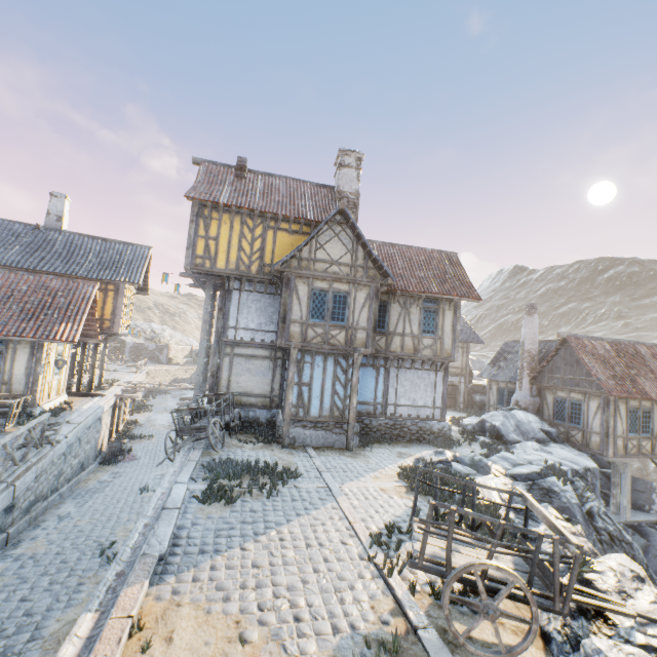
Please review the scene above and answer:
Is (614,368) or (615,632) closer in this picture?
(615,632)

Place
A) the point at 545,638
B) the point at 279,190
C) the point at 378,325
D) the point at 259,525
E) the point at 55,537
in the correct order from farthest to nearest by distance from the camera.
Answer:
the point at 279,190, the point at 378,325, the point at 55,537, the point at 259,525, the point at 545,638

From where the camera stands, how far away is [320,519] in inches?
297

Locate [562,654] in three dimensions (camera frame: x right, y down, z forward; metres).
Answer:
(3.07, 4.29, 4.32)

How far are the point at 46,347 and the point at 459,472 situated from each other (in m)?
17.4

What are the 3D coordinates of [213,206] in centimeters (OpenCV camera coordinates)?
(-513, -541, 1460)

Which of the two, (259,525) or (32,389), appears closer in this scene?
(259,525)

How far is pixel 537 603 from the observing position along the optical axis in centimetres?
440

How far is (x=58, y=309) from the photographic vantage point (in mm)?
15016

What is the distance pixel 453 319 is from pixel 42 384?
61.9ft

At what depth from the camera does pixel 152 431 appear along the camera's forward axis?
82.4ft

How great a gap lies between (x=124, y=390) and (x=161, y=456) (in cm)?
605

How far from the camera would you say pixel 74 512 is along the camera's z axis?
33.8 ft

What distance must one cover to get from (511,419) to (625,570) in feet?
41.6

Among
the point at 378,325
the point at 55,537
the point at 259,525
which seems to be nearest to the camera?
the point at 259,525

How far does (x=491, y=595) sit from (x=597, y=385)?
16435 millimetres

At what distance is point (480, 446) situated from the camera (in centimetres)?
1548

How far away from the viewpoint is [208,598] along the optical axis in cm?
492

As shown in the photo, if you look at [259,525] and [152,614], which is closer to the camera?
[152,614]

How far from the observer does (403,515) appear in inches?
319

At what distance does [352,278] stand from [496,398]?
16666mm

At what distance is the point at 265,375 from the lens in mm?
15406

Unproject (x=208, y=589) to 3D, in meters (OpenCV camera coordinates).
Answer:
(-1.86, 4.06, 5.11)
